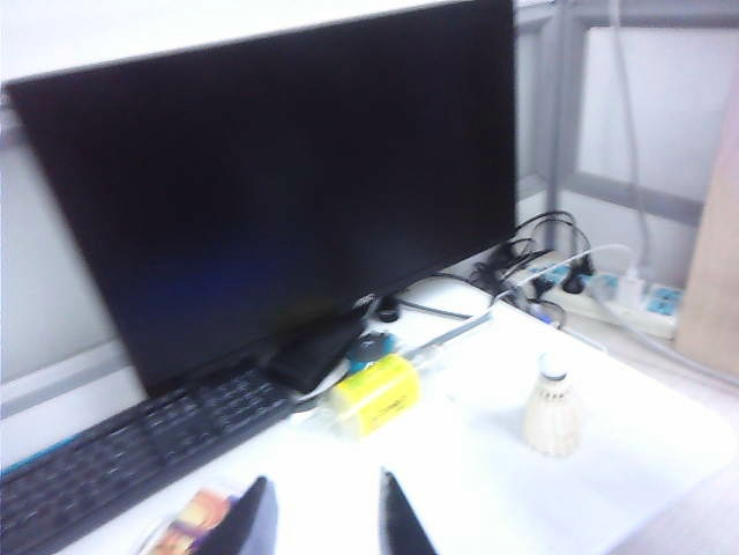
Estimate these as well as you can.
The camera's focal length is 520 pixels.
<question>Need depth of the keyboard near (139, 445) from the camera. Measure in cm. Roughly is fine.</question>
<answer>Around 59 cm</answer>
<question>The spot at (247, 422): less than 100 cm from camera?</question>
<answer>Yep</answer>
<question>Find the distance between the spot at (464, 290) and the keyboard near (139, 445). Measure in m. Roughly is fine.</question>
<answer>Around 0.51 m</answer>
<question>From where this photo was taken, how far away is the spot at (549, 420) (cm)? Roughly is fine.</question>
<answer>Around 54 cm</answer>
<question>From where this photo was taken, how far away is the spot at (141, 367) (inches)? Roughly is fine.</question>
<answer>Around 21 in</answer>
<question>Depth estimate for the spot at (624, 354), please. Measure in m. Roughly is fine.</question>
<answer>Around 0.76 m</answer>
